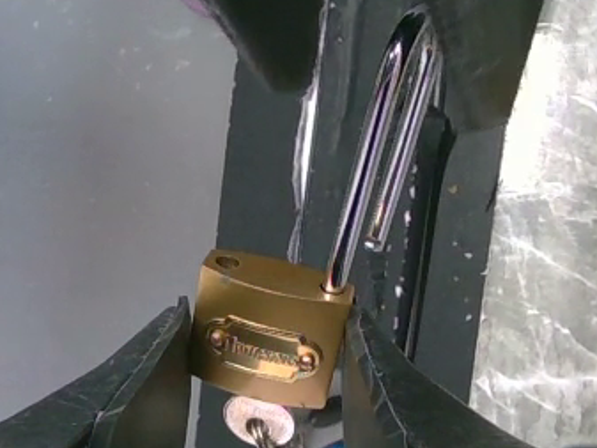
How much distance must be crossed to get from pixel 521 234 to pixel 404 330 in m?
0.076

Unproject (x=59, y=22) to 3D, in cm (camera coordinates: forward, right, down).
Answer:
(48.9, -16.8, -14.2)

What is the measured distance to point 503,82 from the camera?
10.8 cm

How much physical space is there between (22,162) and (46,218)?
0.164ft

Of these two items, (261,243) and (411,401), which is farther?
(261,243)

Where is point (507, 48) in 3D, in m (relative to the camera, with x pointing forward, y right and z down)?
(0.105, 0.031, -0.026)

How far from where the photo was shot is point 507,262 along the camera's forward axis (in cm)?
33.6

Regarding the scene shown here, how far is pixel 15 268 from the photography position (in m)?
0.494

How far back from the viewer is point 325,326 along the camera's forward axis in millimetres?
131

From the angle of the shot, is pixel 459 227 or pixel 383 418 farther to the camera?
pixel 459 227

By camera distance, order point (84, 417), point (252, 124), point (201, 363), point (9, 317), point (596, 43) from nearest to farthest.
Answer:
point (84, 417) < point (201, 363) < point (596, 43) < point (252, 124) < point (9, 317)

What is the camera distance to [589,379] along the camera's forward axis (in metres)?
0.315

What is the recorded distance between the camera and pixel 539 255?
1.079 ft

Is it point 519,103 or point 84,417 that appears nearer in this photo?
point 84,417

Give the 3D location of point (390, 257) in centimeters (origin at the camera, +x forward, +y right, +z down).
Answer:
(36.3, 4.8, 1.8)

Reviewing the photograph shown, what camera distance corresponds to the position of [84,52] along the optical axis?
18.72 inches

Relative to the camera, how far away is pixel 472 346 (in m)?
0.342

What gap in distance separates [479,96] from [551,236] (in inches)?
9.31

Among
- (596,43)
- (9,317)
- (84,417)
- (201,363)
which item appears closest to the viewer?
(84,417)

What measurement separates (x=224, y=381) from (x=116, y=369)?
0.035 meters

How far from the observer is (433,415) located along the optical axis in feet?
0.289

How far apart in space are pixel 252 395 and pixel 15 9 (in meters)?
0.466

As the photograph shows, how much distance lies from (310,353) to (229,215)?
0.280m
